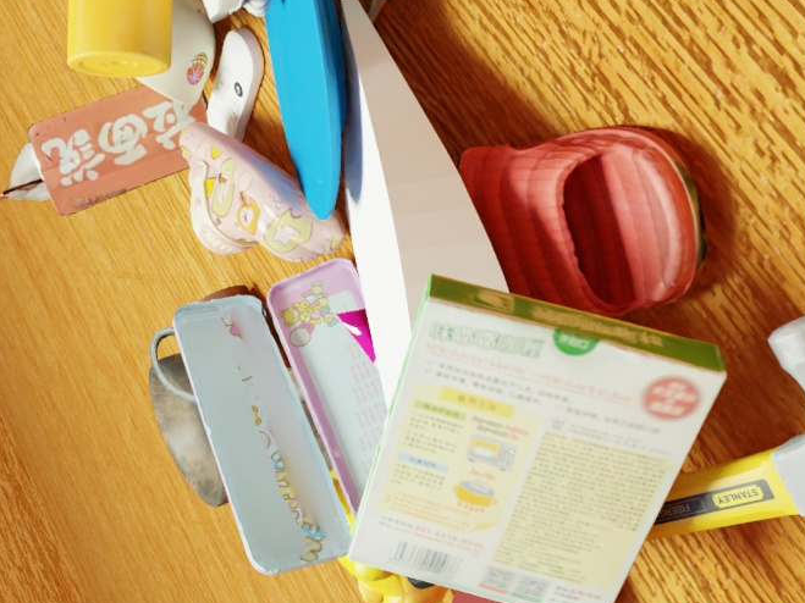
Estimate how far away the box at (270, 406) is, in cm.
77.9
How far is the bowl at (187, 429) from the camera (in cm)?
116.4
